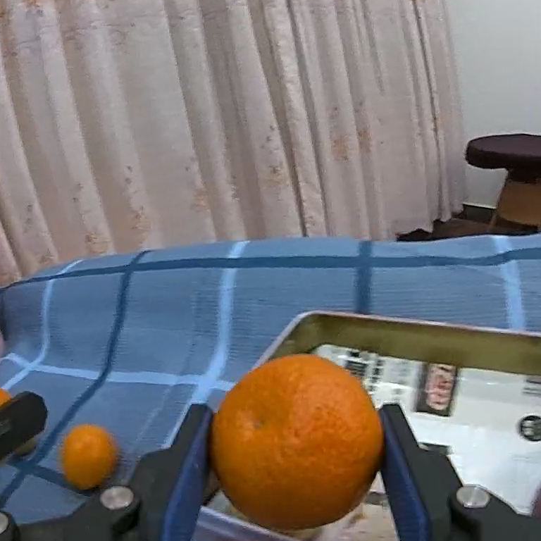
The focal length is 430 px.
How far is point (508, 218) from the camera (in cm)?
179.9
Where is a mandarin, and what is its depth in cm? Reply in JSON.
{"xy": [296, 442], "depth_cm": 9.6}
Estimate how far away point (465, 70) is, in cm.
203.7
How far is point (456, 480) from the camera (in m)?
0.080
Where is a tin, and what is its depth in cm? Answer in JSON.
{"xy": [453, 332], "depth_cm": 23.3}
